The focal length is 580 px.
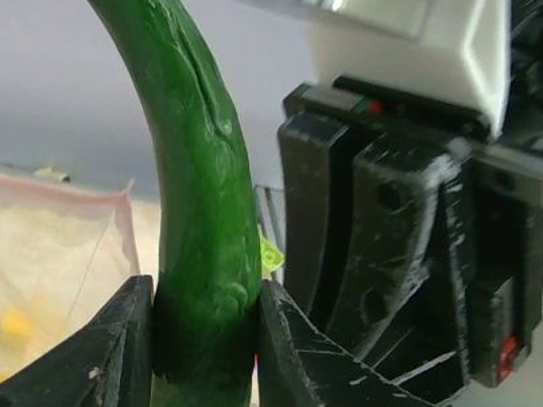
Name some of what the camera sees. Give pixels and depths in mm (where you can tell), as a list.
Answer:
- zip-top bag (6, 262)
- cucumber (194, 206): 118 mm

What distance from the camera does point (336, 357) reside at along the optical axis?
0.309 feet

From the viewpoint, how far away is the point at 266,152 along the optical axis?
0.74 meters

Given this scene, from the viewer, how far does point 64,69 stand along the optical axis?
1.981ft

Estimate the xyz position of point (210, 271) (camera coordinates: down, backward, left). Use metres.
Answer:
(0.014, -0.121, 0.013)

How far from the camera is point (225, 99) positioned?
0.12 m

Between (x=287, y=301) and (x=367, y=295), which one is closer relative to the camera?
(x=287, y=301)

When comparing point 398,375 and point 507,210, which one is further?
point 398,375

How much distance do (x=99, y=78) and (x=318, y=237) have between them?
1.671ft

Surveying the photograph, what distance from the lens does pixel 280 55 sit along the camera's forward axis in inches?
25.43

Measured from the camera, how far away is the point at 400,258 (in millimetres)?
157

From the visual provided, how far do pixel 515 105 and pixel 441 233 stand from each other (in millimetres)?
54

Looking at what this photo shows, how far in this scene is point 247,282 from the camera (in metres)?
0.12

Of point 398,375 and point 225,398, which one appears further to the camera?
point 398,375

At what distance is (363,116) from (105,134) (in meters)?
0.56

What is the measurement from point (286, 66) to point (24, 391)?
0.61 metres

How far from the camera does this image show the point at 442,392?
202mm

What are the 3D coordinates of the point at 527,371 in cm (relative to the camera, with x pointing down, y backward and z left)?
(20.1, -72.6, -30.2)
